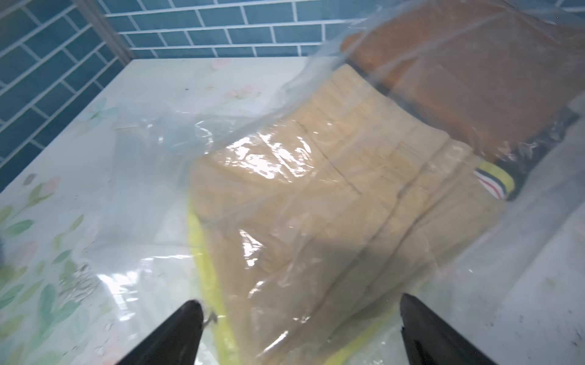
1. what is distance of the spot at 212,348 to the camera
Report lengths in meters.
Around 0.229 m.
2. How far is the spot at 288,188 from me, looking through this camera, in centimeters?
Around 22.4 cm.
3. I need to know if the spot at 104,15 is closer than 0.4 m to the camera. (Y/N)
N.
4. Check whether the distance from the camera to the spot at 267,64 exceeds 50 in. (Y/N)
N.
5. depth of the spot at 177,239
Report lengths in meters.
Around 0.305 m.
